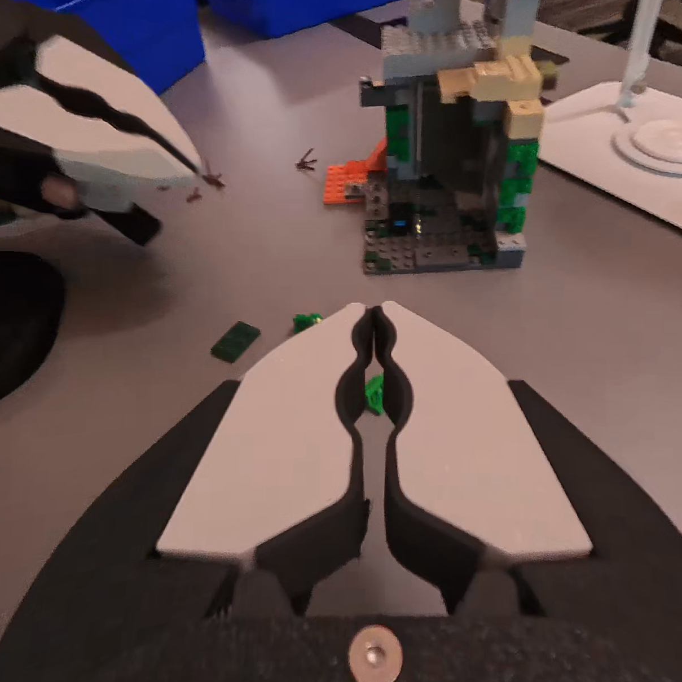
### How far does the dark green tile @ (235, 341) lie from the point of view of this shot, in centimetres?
About 25.9 centimetres from the camera.

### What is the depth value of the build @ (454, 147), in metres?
Roughly 0.315 metres.

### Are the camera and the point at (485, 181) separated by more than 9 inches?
Yep.

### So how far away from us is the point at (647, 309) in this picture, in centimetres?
Close to 23.7 centimetres.

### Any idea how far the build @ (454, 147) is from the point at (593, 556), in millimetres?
I get 308 millimetres.

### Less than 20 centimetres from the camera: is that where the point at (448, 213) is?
Nope.

